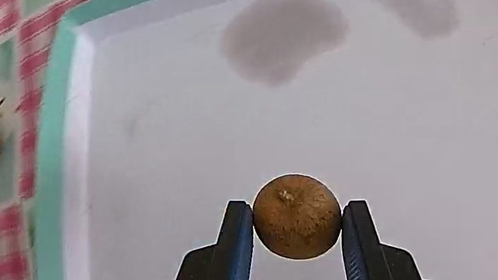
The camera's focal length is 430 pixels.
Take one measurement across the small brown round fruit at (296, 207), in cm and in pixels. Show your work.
True size ≈ 2.4 cm
Edge pixels: (296, 174), (296, 259)
Size in pixels = 259 - 174 = 85 px
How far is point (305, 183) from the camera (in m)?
0.120
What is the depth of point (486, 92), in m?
0.170
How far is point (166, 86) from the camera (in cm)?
20.3
